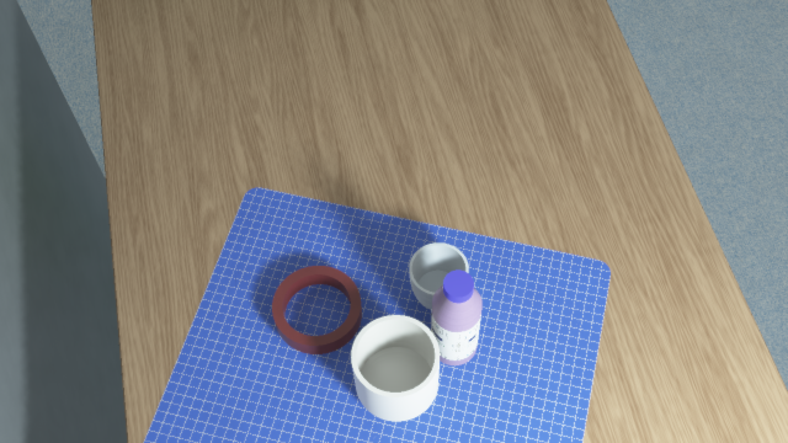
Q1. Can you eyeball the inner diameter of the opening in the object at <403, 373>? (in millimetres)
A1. 81 mm

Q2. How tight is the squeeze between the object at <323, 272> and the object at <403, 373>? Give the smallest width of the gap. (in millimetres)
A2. 26 mm

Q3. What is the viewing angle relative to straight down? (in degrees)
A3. 31°

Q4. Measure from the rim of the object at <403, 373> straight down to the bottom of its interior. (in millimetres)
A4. 70 mm

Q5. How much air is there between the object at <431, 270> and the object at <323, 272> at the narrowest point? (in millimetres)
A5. 58 mm

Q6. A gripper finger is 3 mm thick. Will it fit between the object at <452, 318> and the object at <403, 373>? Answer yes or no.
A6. yes

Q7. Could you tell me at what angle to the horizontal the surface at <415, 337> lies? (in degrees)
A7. 90°

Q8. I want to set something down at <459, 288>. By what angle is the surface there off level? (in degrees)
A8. 0°

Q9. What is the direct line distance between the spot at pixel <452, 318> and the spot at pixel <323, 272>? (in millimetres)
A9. 193 mm

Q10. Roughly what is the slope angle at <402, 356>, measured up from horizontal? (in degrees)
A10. 0°

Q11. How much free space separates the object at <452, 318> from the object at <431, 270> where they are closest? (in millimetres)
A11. 11 mm

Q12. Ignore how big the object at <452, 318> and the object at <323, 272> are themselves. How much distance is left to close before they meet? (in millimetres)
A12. 82 mm

